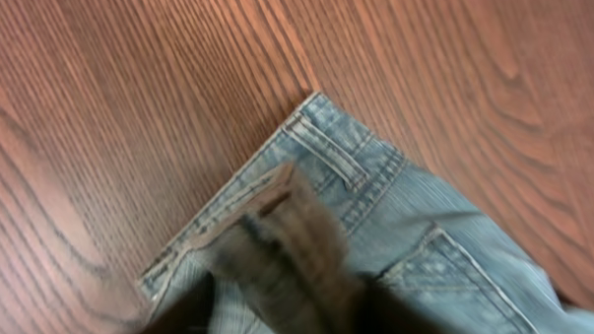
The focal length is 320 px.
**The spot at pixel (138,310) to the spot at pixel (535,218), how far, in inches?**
around 10.4 in

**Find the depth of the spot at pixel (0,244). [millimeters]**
around 178 mm

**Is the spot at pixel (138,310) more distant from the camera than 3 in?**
yes

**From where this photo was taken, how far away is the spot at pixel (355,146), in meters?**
around 0.180 m

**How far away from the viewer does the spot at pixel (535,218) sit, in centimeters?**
around 21.6 cm

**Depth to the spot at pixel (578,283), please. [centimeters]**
around 22.2 cm

